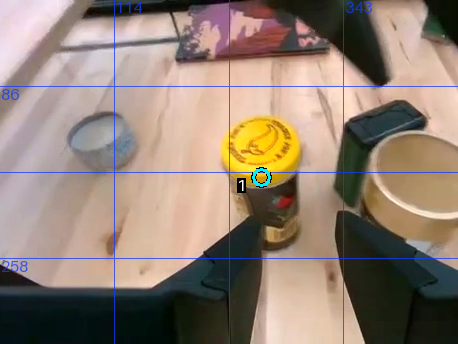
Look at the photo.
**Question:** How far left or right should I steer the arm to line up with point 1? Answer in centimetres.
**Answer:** 1.6 cm to the left

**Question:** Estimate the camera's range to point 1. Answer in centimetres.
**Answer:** Around 17.1 cm

